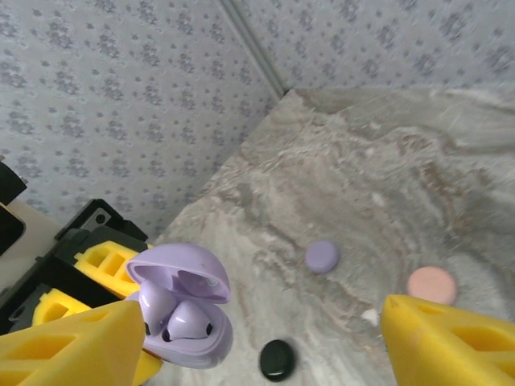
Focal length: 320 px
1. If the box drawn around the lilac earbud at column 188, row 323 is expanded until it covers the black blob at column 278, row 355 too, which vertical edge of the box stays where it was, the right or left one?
Left.
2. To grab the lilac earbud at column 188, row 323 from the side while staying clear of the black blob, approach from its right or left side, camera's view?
Left.
